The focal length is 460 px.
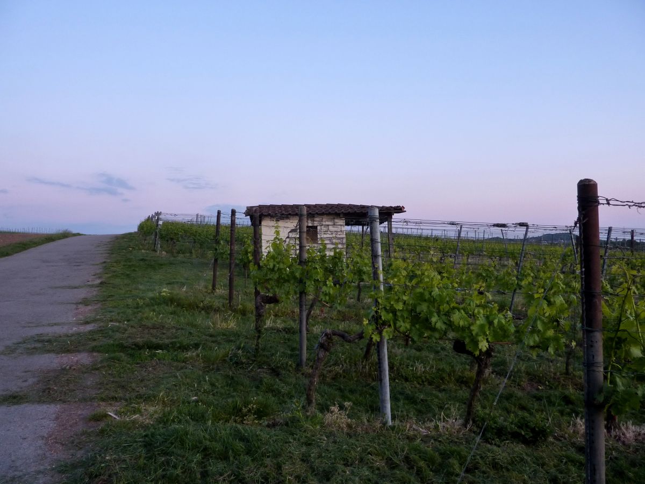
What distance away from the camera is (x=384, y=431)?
403cm

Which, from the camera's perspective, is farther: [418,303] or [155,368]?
[155,368]

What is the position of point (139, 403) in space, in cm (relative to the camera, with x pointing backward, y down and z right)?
(-451, 156, -178)

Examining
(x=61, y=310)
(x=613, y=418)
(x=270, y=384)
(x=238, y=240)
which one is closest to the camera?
(x=613, y=418)

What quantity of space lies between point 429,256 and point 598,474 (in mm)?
6725

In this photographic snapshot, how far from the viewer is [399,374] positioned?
600 cm

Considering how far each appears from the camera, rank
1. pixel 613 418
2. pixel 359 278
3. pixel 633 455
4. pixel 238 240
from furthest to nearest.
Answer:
pixel 238 240, pixel 359 278, pixel 613 418, pixel 633 455

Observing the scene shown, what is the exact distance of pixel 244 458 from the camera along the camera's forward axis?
3271 mm

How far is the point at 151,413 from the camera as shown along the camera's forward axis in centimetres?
418

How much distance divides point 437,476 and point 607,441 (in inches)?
72.4

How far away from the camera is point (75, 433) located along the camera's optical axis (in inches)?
152

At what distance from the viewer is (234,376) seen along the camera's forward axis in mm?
5512

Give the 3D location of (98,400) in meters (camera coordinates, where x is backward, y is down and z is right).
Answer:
(-4.62, 1.58, -2.24)

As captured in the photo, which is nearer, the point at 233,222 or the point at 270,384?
the point at 270,384

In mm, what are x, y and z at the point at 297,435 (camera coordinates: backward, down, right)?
(-3668, 1527, -197)

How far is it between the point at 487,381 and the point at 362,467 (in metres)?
3.21

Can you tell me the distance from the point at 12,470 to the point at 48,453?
0.27 m

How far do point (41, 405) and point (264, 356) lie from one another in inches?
103

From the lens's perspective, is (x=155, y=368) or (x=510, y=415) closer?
(x=510, y=415)

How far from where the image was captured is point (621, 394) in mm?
2818

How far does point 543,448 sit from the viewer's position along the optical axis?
389 centimetres

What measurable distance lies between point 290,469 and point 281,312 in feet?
19.4

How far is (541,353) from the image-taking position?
752 cm
